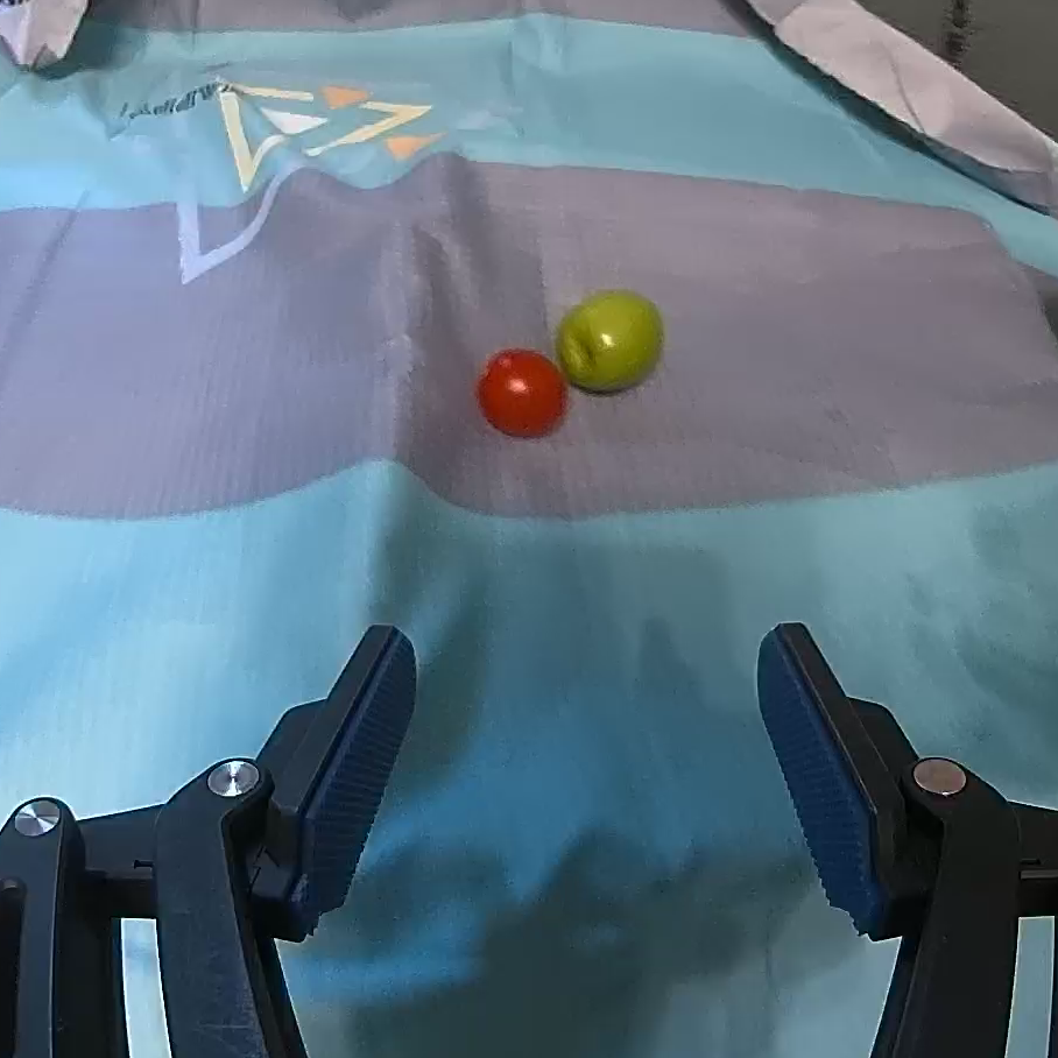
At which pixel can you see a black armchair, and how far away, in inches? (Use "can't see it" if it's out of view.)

can't see it

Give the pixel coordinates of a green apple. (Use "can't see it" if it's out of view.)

(611, 339)

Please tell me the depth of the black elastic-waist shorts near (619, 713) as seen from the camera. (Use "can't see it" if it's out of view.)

can't see it

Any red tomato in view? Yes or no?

Yes.

